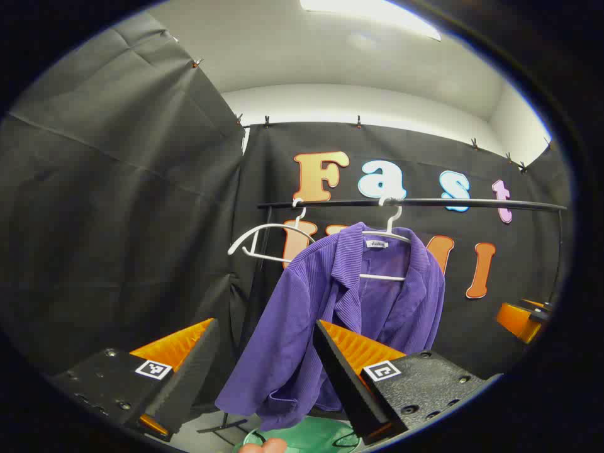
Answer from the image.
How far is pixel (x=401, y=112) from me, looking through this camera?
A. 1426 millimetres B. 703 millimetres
A
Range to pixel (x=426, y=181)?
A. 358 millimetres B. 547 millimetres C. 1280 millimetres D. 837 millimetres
D
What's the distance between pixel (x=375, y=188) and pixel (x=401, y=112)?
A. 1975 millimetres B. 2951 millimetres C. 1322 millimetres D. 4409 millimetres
C
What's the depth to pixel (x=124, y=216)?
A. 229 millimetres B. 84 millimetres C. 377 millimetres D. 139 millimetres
C
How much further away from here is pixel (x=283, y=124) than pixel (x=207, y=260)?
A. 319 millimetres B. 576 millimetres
A
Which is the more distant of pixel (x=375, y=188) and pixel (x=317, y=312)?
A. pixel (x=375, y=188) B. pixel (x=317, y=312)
A
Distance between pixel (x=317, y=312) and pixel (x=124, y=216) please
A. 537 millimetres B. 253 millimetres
A
